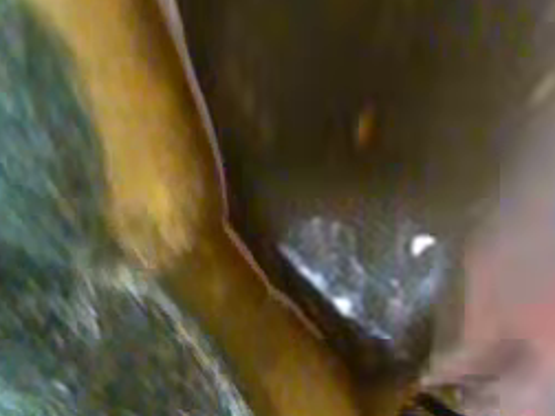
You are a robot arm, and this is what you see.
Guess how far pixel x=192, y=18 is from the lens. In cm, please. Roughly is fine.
7 cm
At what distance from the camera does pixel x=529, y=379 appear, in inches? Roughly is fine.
4 in
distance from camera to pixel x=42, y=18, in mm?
66 mm
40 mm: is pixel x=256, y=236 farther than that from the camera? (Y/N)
Y
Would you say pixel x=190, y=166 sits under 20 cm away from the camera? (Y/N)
Y
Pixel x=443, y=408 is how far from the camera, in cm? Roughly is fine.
9 cm
